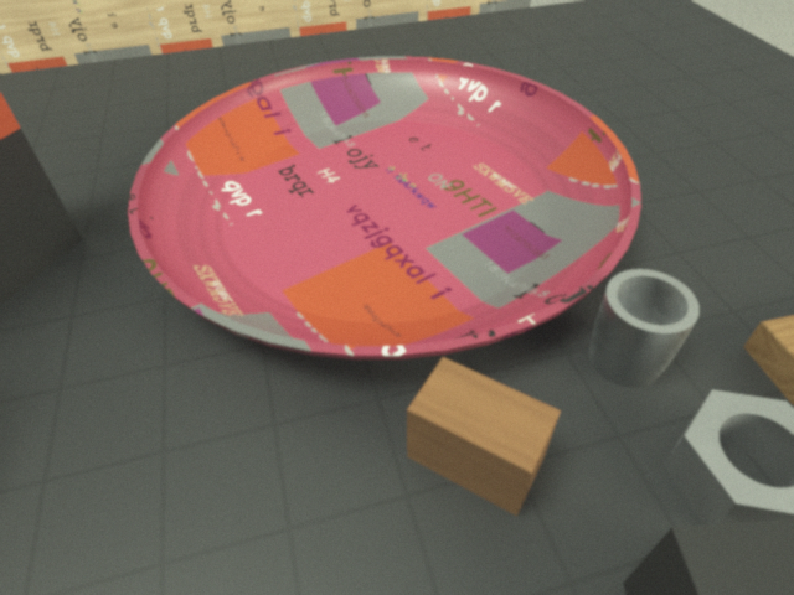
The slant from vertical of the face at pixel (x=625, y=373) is 6°.
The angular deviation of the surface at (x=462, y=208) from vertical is 90°.
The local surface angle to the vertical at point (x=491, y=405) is 90°.
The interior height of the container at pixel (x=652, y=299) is 1.2 in.
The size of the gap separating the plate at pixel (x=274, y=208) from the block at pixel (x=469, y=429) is 0.2 in.
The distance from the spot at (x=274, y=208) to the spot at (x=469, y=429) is 6.5 in.
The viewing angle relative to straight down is 43°.
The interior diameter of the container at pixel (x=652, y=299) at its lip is 0.9 in.
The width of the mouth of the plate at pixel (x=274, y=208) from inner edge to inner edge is 8.9 in.
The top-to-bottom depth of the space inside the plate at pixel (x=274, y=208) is 0.9 in.
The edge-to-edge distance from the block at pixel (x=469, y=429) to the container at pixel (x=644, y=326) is 1.6 in.
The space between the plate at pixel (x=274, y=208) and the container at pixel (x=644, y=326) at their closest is 0.2 in.
